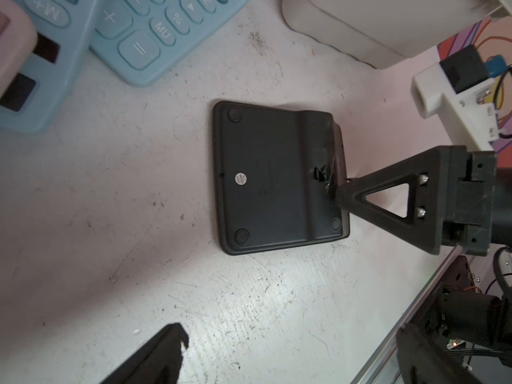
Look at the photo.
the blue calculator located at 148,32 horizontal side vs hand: left
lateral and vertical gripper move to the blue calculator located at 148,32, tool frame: left: 95 millimeters, up: 115 millimeters
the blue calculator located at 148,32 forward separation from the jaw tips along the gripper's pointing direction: 130 millimeters
